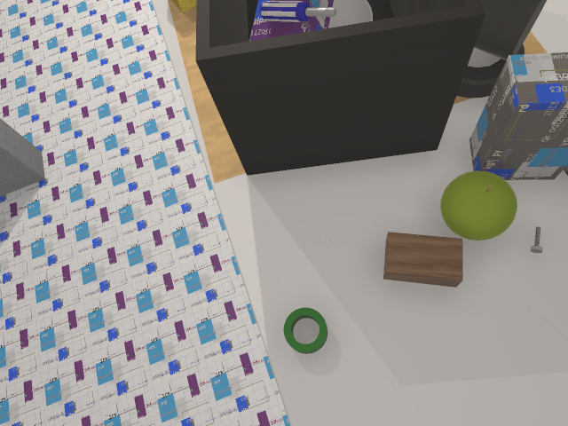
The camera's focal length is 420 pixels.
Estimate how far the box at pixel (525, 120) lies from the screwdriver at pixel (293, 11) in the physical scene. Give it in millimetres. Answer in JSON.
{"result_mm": 273}

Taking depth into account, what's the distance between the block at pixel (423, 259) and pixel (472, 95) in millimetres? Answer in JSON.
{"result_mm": 260}

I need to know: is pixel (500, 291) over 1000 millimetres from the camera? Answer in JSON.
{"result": false}

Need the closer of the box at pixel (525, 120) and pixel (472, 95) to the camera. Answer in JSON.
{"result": "box at pixel (525, 120)"}

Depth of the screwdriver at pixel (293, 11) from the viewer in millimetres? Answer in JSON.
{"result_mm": 475}

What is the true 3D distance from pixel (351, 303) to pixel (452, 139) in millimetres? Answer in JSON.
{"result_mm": 262}

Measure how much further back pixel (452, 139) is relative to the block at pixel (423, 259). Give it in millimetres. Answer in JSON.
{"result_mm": 94}

